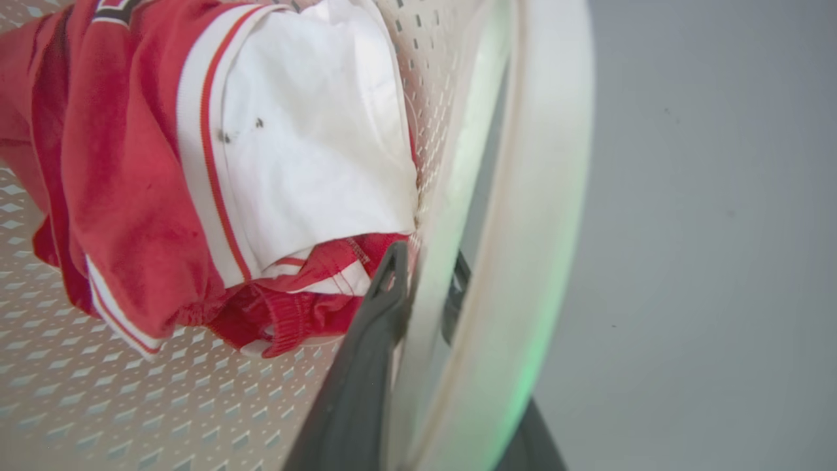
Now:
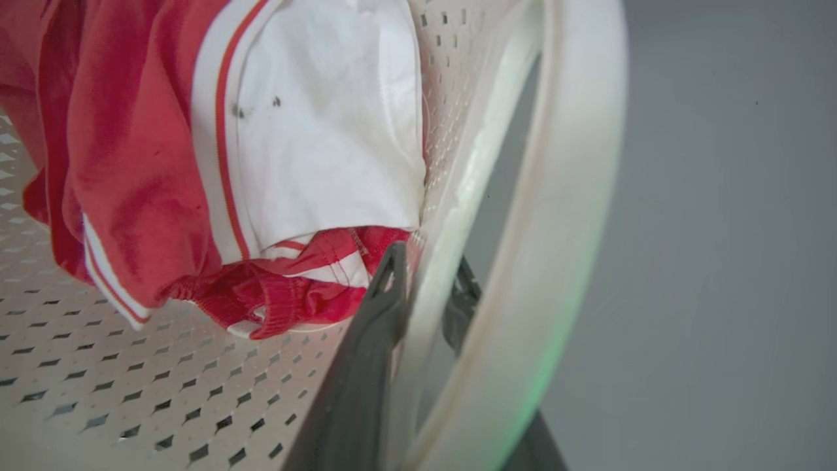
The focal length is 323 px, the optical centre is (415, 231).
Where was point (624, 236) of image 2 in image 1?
[693, 258]
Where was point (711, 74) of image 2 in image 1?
out of view
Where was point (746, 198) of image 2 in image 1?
out of view
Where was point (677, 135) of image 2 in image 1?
[755, 82]
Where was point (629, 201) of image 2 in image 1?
[696, 199]
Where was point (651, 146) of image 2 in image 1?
[720, 106]
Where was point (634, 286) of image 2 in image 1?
[717, 337]
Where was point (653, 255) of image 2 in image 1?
[741, 282]
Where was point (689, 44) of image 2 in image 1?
out of view
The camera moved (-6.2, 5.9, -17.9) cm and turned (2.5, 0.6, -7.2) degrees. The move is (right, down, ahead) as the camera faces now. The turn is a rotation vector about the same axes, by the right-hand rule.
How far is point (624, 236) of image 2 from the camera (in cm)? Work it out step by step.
Same point in image 1: (693, 258)
Lens distortion: too large to triangulate
Depth ~ 45.4 cm
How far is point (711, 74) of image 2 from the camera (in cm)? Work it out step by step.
Same point in image 1: out of view, so can't triangulate
Depth ~ 47.8 cm
